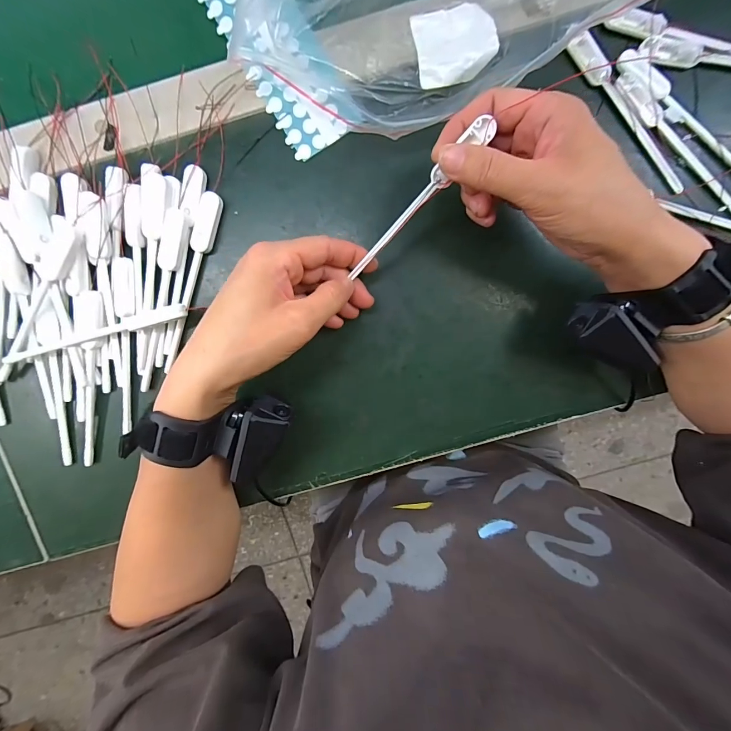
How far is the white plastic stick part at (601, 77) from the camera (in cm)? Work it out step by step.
Edges: (579, 36), (674, 193)
Actual size ≈ 13.7 cm
Size in the image = √((674 - 579)² + (193 - 36)²) = 184 px
Focal length ≈ 350 px
Depth = focal length × actual size / size in the image = 350 × 13.7 / 184 = 26.1 cm
